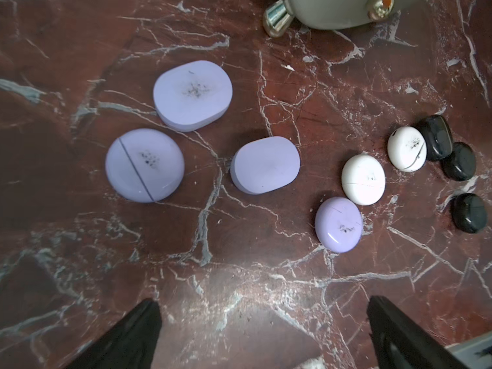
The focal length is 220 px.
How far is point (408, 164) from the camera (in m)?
0.249
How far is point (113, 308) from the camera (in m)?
0.153
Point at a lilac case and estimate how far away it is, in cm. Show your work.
Pixel: (265, 162)
Opposite edges: (231, 175), (298, 154)
Apparent size = √((298 − 231)² + (175 − 154)²) = 70 px
Real size ≈ 6.0 cm
Distance from the camera = focal length × real size / apparent size = 220 × 6.0 / 70 = 18.9 cm
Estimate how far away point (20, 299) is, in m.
0.137
